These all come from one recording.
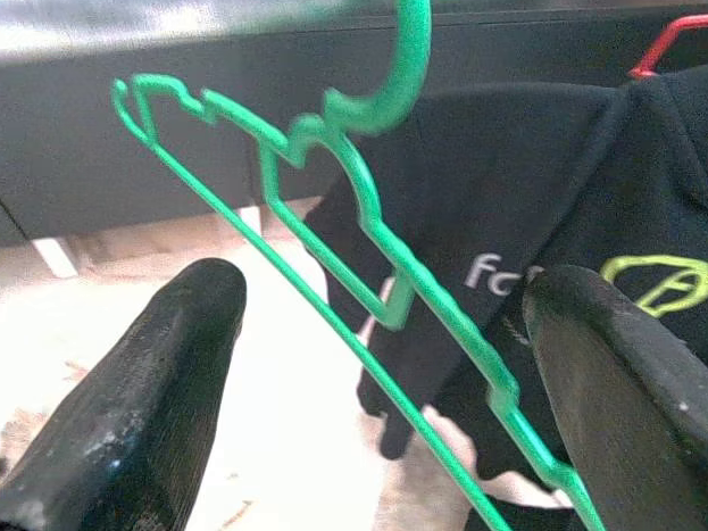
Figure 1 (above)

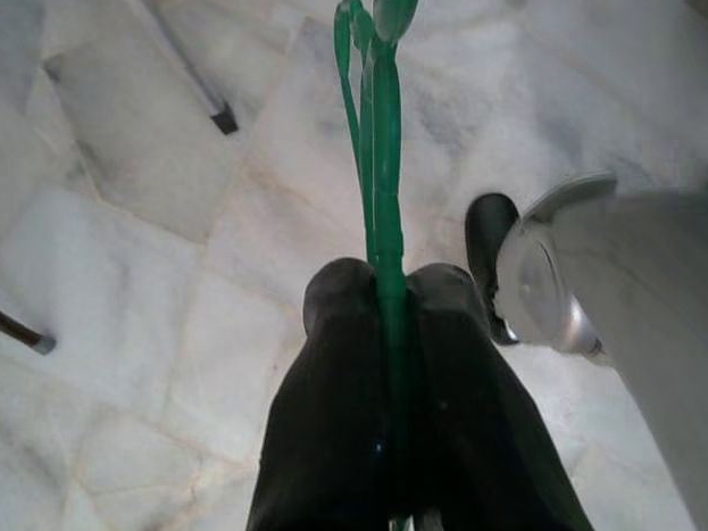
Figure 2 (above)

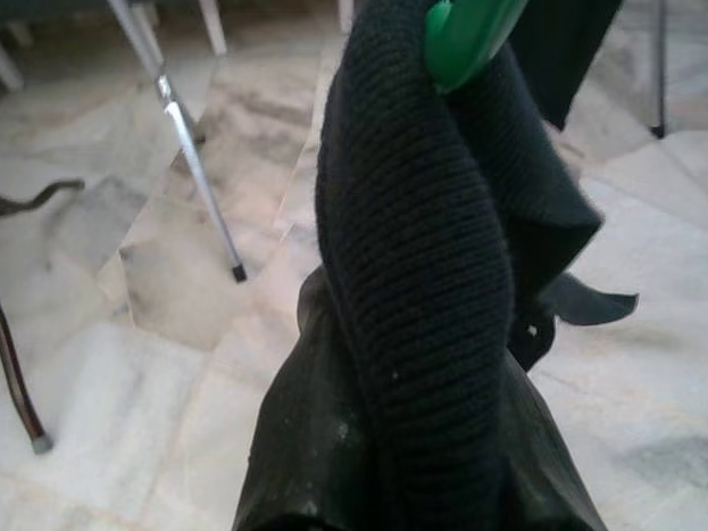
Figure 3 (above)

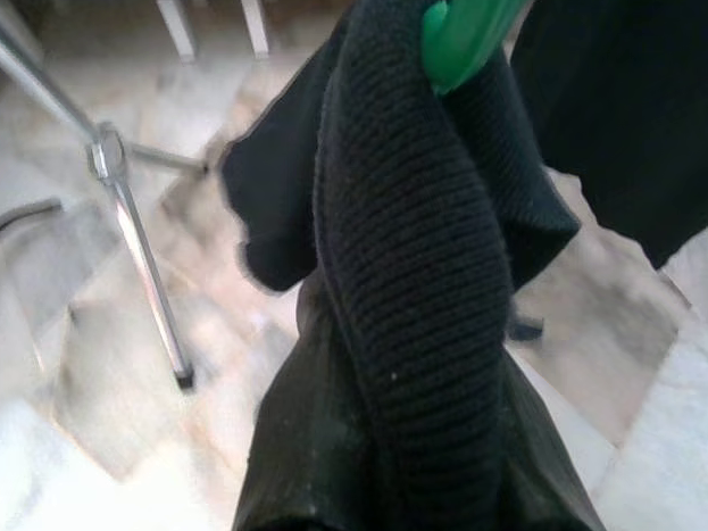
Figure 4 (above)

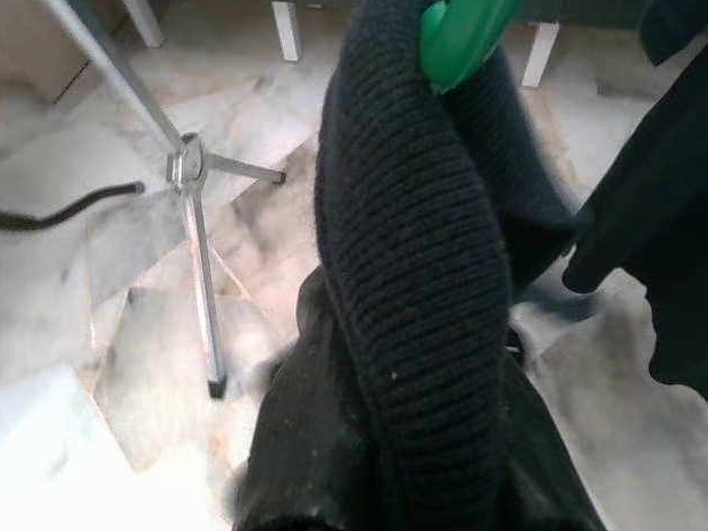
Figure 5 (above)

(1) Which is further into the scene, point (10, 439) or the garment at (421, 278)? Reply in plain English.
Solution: That's point (10, 439).
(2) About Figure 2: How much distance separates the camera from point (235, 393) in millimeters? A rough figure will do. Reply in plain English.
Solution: Somewhere near 636 mm.
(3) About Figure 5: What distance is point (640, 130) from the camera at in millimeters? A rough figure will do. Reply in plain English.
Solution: The camera is 502 mm from point (640, 130).
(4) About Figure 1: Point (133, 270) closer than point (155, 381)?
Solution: no
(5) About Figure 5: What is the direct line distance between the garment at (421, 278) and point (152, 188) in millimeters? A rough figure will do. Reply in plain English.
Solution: Roughly 997 mm.
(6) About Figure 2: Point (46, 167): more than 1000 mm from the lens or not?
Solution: no
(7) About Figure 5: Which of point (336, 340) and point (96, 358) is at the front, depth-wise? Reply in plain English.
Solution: Point (336, 340).
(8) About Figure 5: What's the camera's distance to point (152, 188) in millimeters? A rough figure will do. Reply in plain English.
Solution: I'd estimate 941 mm.
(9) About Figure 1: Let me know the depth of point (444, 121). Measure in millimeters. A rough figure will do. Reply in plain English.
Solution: Depth: 261 mm.
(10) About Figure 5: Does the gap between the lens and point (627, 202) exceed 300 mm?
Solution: yes
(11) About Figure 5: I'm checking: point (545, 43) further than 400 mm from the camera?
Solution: yes
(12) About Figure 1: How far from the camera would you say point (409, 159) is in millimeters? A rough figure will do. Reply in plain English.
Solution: 288 mm, roughly.
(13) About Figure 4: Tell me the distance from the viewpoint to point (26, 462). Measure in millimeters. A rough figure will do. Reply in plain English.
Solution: Close to 674 mm.
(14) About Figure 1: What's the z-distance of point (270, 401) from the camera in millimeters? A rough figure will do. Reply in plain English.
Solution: The depth is 810 mm.
